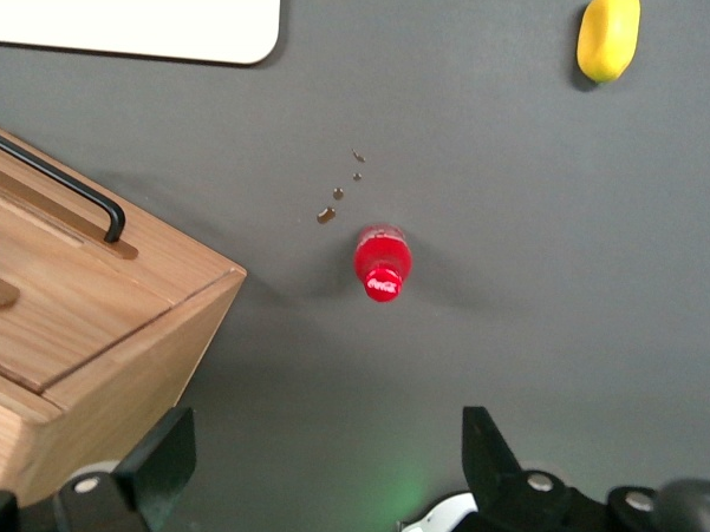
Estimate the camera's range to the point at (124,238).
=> I'd say 0.413 metres.
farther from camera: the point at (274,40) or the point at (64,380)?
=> That would be the point at (274,40).
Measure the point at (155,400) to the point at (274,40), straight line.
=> Roughly 0.368 metres in a straight line.
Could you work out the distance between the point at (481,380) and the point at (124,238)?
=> roughly 0.419 metres
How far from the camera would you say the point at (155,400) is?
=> Estimated at 0.388 metres.
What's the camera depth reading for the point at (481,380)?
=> Close to 0.548 metres.
